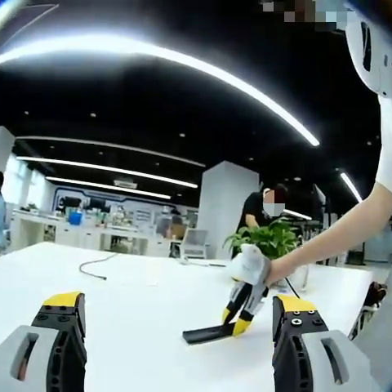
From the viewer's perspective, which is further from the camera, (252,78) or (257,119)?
(257,119)

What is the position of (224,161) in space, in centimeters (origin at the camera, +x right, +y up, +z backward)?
(60.2, 73.8, -359.8)

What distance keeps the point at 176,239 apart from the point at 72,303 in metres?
2.930

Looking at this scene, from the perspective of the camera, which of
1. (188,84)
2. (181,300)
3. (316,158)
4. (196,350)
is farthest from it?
(316,158)

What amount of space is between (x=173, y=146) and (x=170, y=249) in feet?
6.535

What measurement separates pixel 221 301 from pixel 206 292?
0.281ft

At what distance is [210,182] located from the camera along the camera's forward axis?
3.852m

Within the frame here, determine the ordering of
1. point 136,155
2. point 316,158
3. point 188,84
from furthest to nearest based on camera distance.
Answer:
point 136,155, point 316,158, point 188,84

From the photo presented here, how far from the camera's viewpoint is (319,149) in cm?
246.2

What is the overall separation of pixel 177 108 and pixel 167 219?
2044 mm

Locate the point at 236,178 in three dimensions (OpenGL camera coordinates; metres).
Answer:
(0.851, 0.374, -3.567)

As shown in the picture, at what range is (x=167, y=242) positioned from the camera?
2.706 m

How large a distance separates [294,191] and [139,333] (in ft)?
15.230

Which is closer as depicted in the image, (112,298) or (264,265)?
(264,265)

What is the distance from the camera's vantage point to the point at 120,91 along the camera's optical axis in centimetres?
190.4

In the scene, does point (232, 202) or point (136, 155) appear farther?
point (136, 155)

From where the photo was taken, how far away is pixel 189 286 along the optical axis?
2.012ft

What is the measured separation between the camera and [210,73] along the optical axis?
1.433 metres

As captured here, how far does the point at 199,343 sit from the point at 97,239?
2.474m

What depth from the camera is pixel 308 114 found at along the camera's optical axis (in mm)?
1840

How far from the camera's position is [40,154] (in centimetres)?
327.7

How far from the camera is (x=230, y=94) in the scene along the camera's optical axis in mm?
1968

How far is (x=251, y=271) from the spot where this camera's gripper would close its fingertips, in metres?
0.234

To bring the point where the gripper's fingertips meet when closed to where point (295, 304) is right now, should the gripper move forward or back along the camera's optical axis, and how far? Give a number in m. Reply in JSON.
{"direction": "back", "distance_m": 0.040}

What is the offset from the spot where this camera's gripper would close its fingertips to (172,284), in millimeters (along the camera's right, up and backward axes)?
(-79, -287, -495)

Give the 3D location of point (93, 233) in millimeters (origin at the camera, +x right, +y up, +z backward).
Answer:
(-1524, -545, -2208)

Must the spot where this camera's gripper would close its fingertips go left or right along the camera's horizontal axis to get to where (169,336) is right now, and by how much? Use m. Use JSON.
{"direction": "left", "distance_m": 0.036}
